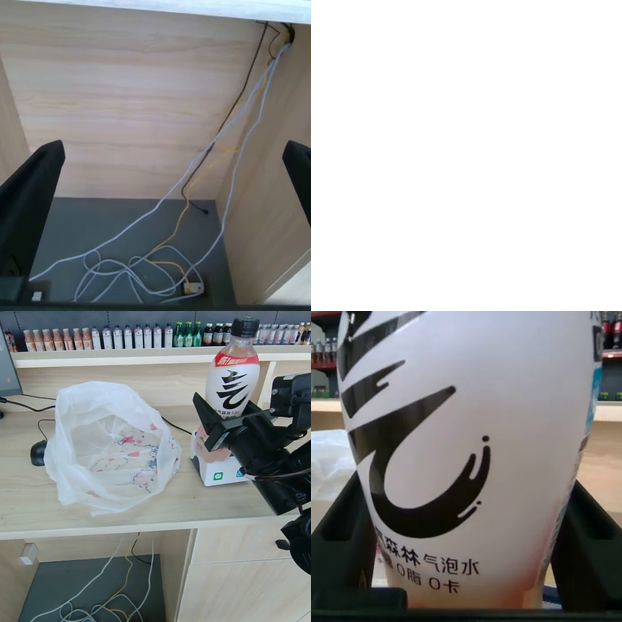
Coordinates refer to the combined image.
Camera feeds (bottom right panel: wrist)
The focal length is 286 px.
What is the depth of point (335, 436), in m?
0.377
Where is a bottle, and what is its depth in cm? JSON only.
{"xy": [465, 458], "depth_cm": 6.2}
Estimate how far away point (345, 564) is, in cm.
7.1
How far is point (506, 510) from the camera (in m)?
0.068
